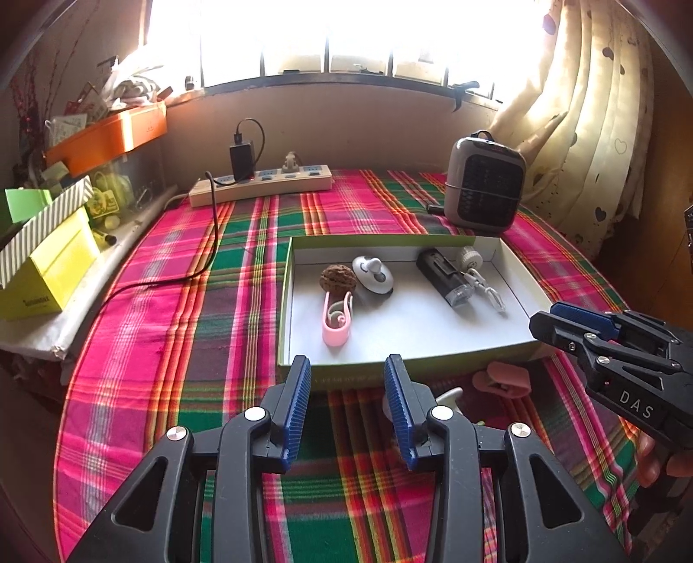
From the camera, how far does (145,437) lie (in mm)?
133

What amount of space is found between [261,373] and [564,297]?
356 millimetres

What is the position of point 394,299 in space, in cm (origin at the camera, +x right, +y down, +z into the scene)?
(4.4, 0.4, 24.4)

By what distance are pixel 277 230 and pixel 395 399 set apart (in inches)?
11.39

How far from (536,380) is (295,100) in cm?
61.9

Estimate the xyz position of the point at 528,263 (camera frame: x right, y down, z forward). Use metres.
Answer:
(0.253, -0.043, 0.307)

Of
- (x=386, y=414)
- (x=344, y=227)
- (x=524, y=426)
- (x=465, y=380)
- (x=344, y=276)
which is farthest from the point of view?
(x=344, y=227)

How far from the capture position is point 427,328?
221mm

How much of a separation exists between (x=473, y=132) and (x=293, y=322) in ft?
2.07

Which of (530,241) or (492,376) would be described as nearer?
(492,376)

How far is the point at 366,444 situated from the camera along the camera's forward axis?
15.2 centimetres

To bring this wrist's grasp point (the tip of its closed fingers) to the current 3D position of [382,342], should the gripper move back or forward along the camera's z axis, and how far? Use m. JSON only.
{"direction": "forward", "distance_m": 0.079}

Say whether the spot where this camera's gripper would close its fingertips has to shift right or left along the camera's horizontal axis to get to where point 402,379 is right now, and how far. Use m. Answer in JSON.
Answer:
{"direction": "right", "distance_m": 0.021}

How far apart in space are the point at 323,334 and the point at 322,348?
0.01m

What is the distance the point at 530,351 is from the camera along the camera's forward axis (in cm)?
17.7

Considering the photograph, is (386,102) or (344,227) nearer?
(344,227)

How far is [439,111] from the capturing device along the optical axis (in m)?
0.49

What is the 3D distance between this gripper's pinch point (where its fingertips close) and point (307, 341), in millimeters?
80

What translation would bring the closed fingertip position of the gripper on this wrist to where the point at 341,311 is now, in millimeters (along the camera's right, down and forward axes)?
(-4, -21, 89)

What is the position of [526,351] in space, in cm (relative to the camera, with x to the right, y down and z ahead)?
(14.5, 4.6, 17.6)

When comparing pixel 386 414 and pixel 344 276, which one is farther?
pixel 344 276

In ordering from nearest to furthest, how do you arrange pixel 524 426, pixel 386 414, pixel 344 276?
pixel 524 426 < pixel 386 414 < pixel 344 276

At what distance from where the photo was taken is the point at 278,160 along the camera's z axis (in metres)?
0.53

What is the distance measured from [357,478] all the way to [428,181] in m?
0.54

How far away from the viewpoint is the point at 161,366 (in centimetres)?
17.9

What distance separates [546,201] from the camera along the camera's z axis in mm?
604

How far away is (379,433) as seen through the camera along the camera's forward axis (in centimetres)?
15.7
